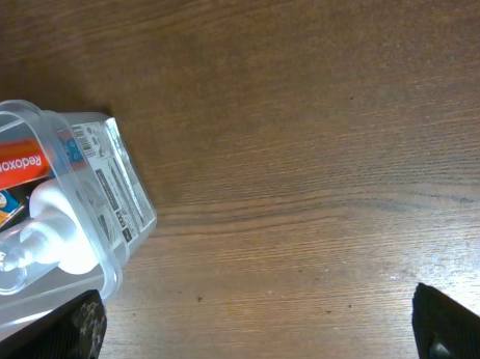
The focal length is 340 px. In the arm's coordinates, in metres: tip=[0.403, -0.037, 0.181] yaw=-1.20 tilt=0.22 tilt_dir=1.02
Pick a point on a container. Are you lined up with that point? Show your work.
Container: pixel (113, 188)
Going straight down, the gripper lands at: (277, 171)
Gap right in the image: about -0.116 m
Gap up in the image: about -0.006 m
Image right, in the arm's axes = (cos(yaw), sin(yaw)) = (cos(-1.20), sin(-1.20)) = (0.362, -0.932)
Image up, in the arm's axes = (-sin(yaw), cos(yaw)) = (0.932, 0.362)
Move = gap right * image right + gap up * image up = -0.116 * (0.362, -0.932) + (-0.006) * (0.932, 0.362) = (-0.048, 0.106) m
Goal = tip + move = (0.403, -0.037) + (-0.048, 0.106) = (0.355, 0.069) m
Distance to move = sqrt((-0.048)^2 + 0.106^2) = 0.116 m
Lined up (within 0.02 m)? 0.116 >= 0.02, so no
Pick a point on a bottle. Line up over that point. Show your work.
Bottle: pixel (44, 244)
Going straight down, the gripper lands at: (277, 171)
Gap right in the image: about -0.120 m
Gap up in the image: about -0.020 m
Image right, in the arm's axes = (cos(yaw), sin(yaw)) = (cos(-1.20), sin(-1.20)) = (0.362, -0.932)
Image up, in the arm's axes = (-sin(yaw), cos(yaw)) = (0.932, 0.362)
Move = gap right * image right + gap up * image up = -0.120 * (0.362, -0.932) + (-0.020) * (0.932, 0.362) = (-0.062, 0.105) m
Goal = tip + move = (0.403, -0.037) + (-0.062, 0.105) = (0.341, 0.068) m
Distance to move = sqrt((-0.062)^2 + 0.105^2) = 0.122 m
Already lined up (within 0.02 m)? 0.122 >= 0.02, so no
